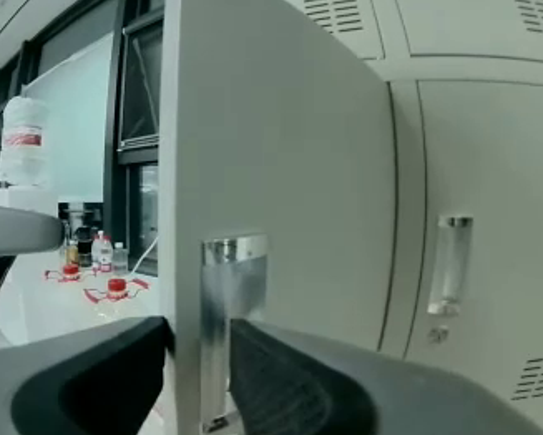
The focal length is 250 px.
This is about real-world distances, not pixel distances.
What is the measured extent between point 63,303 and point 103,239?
0.508m

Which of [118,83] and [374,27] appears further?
[118,83]

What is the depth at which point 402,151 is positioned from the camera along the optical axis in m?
0.272

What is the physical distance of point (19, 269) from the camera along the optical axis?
79.6 centimetres

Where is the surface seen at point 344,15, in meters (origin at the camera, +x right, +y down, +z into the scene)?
(0.107, -0.246, 0.267)

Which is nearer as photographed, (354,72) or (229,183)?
(229,183)

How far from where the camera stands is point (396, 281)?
0.283 m

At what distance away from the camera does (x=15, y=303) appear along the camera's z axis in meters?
0.808

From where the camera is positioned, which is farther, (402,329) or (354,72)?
(402,329)

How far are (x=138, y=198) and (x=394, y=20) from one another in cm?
152.4

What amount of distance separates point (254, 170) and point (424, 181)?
22.7cm

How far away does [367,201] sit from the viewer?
0.666ft

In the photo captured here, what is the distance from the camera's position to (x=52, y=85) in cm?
146.7

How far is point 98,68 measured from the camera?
51.49 inches

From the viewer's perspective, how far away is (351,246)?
0.185m

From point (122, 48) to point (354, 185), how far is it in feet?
5.505

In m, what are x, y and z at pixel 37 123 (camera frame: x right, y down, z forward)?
(-1.128, -0.461, 0.831)

